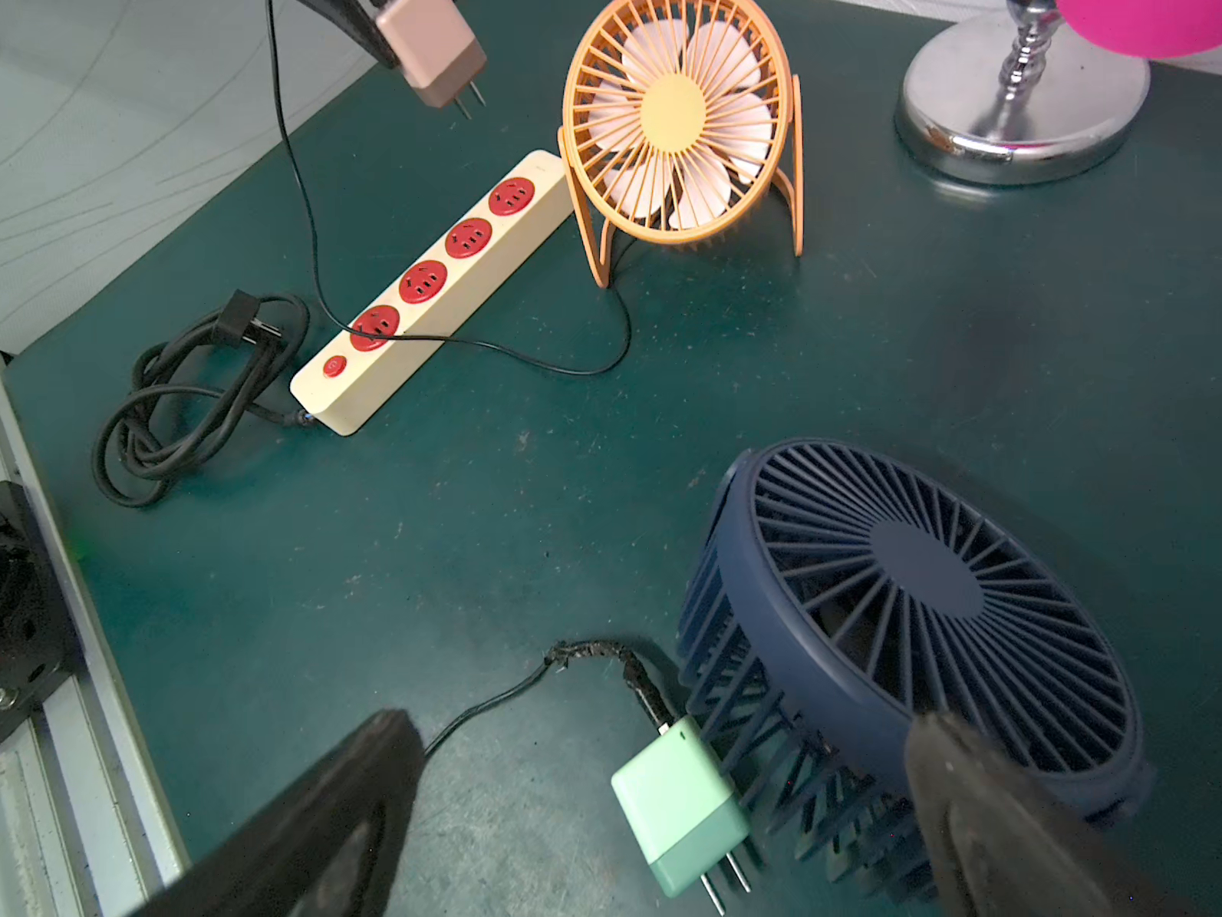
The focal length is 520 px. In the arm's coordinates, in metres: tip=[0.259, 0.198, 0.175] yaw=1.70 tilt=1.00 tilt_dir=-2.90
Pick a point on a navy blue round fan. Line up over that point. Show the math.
Navy blue round fan: at (869, 608)
Going straight down, the gripper lands at: (714, 762)
Error right in the picture: about 0.057 m
Error up in the picture: about 0.039 m
Picture right, in the arm's axes = (cos(yaw), sin(yaw)) = (cos(1.70), sin(1.70)) = (-0.129, 0.992)
Picture up, in the arm's axes = (-sin(yaw), cos(yaw)) = (-0.992, -0.129)
Move = error right * picture right + error up * picture up = 0.057 * (-0.129, 0.992) + 0.039 * (-0.992, -0.129) = (-0.046, 0.052) m
Target = tip + move = (0.259, 0.198) + (-0.046, 0.052) = (0.213, 0.250) m
Length of the move = sqrt((-0.046)^2 + 0.052^2) = 0.069 m
Lined up before the move (within 0.02 m)? 0.069 >= 0.02, so no
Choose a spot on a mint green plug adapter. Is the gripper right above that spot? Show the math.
Mint green plug adapter: at (680, 803)
Going straight down, the gripper lands at: (714, 762)
Error right in the picture: about -0.014 m
Error up in the picture: about -0.013 m
Picture right, in the arm's axes = (cos(yaw), sin(yaw)) = (cos(1.70), sin(1.70)) = (-0.129, 0.992)
Picture up, in the arm's axes = (-sin(yaw), cos(yaw)) = (-0.992, -0.129)
Move = error right * picture right + error up * picture up = -0.014 * (-0.129, 0.992) + (-0.013) * (-0.992, -0.129) = (0.015, -0.012) m
Target = tip + move = (0.259, 0.198) + (0.015, -0.012) = (0.274, 0.186) m
Length of the move = sqrt(0.015^2 + (-0.012)^2) = 0.019 m
Lined up (within 0.02 m)? 0.019 < 0.02, so yes
